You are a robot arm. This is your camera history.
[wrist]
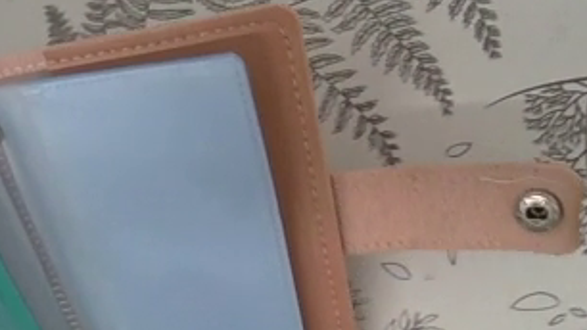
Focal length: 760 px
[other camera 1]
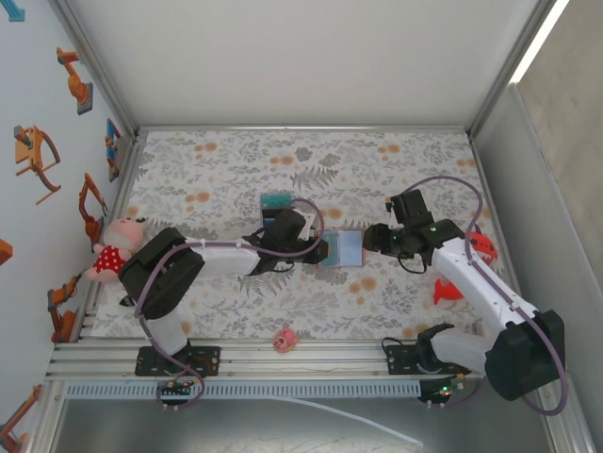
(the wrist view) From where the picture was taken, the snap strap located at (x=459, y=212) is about 7 inches away.
